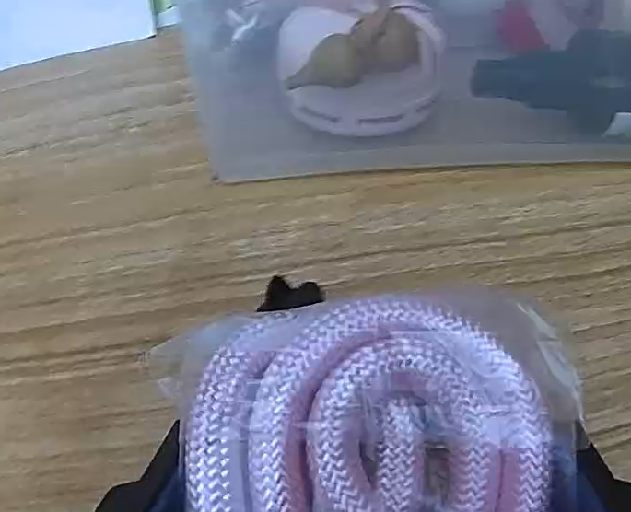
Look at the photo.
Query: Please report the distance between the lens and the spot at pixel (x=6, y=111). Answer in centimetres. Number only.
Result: 22.9
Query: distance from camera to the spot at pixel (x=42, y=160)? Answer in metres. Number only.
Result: 0.201
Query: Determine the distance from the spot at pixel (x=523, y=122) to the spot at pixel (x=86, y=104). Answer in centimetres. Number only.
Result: 17.6
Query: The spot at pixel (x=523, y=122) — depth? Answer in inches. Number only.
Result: 6.7
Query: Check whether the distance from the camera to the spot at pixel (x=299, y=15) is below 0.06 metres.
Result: no
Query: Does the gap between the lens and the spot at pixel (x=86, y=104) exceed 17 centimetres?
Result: yes
